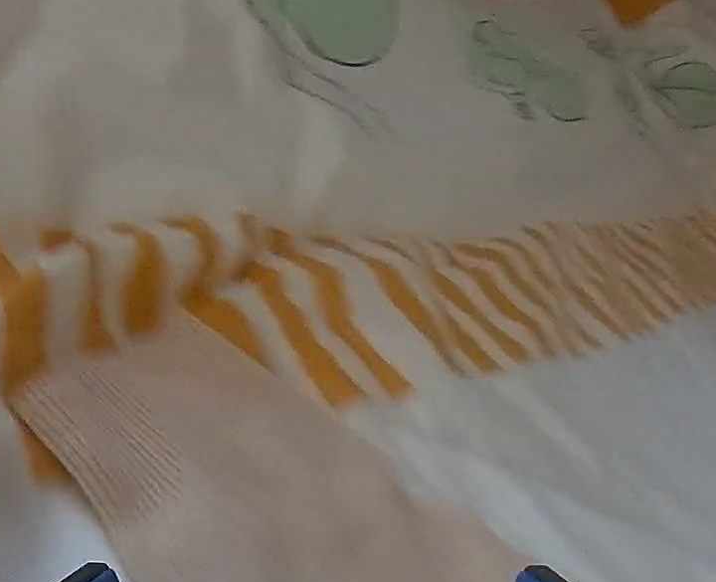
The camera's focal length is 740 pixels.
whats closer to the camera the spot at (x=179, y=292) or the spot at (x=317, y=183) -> The spot at (x=179, y=292), it seems.
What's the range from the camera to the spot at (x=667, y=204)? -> 68.3 cm from the camera.
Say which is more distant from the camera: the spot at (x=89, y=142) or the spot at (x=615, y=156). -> Probably the spot at (x=615, y=156).
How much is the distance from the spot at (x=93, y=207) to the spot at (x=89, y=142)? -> 2.7 cm
